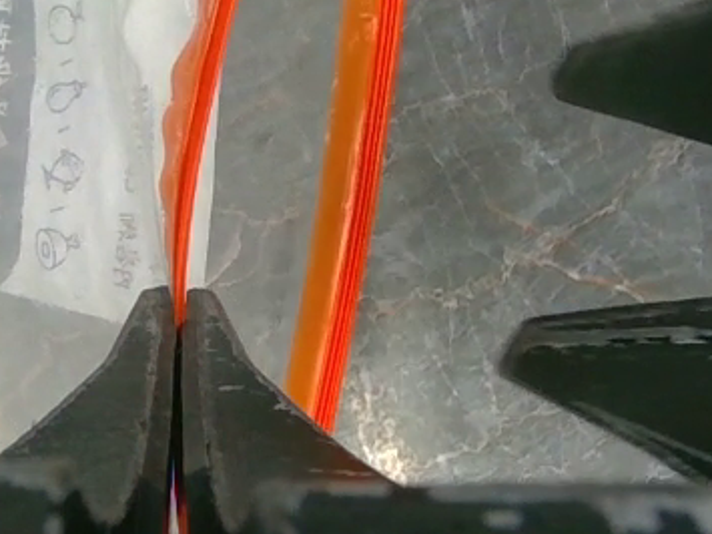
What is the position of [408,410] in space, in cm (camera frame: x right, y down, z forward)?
(1.6, 4.9, 31.1)

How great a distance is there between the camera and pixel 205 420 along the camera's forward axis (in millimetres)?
91

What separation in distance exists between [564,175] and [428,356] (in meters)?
0.082

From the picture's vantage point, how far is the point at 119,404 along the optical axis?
3.72 inches

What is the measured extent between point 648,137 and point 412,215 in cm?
9.3

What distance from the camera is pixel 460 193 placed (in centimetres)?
31.7

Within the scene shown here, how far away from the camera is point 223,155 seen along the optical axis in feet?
0.972

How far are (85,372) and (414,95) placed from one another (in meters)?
0.150

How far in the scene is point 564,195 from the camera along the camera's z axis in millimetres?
327

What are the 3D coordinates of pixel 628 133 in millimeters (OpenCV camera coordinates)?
(96, -49, 333)

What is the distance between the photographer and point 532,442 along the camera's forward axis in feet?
1.058

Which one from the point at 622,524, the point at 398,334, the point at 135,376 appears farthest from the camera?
the point at 398,334

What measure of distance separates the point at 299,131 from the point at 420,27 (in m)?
0.058

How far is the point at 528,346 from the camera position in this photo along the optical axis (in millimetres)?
148

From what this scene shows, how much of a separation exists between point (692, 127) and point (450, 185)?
11.1 cm

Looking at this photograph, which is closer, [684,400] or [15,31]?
[684,400]

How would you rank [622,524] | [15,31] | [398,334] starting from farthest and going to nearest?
1. [398,334]
2. [15,31]
3. [622,524]

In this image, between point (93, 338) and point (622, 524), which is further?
point (93, 338)

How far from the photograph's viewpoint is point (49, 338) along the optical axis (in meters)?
0.280

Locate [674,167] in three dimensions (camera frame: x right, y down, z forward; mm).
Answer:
(113, -37, 338)

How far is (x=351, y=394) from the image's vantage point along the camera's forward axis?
1.005ft

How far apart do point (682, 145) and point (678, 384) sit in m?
0.218
